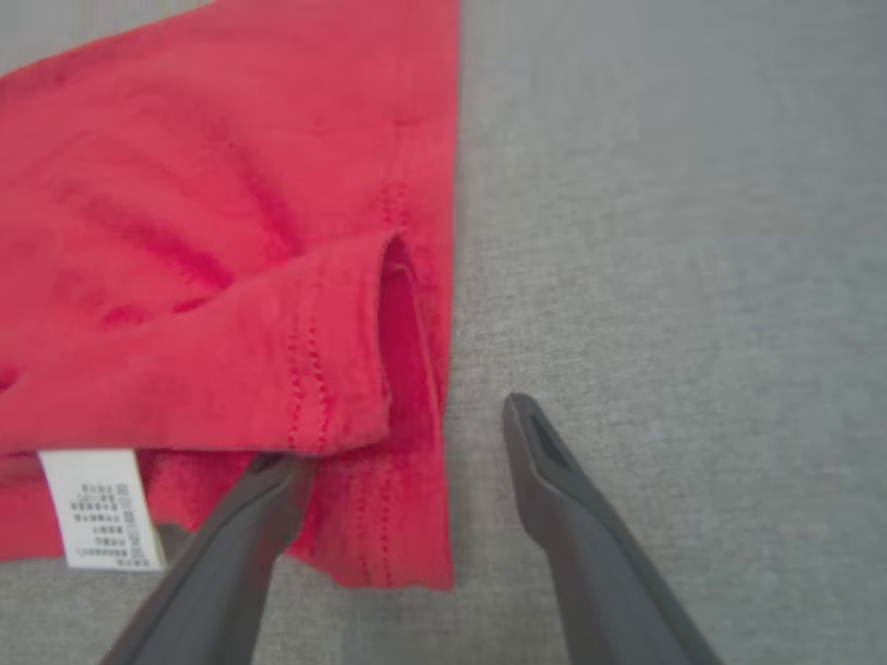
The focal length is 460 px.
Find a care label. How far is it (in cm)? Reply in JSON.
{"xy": [97, 509], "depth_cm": 9.9}
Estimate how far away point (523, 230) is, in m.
0.12
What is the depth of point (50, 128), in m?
0.18
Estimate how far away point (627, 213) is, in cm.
11.1
